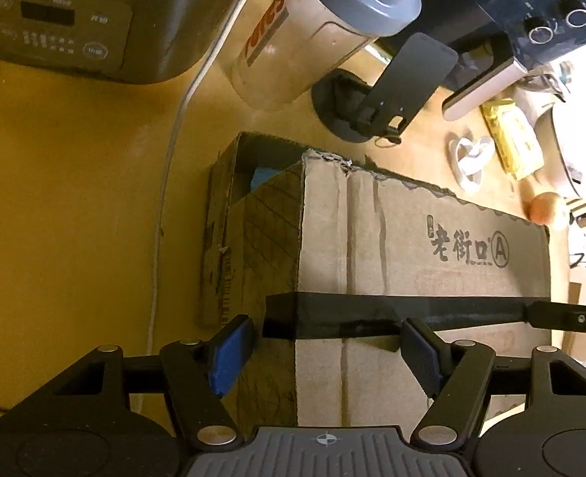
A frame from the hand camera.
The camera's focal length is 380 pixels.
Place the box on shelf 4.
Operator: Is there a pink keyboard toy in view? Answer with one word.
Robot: No
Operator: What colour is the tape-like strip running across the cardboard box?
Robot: The strip across the box is black.
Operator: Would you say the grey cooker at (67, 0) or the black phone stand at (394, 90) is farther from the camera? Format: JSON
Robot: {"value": "black phone stand"}
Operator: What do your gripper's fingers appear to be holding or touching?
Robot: My gripper's fingers appear to be at the cardboard box with the black strip.
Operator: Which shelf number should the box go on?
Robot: Shelf 4
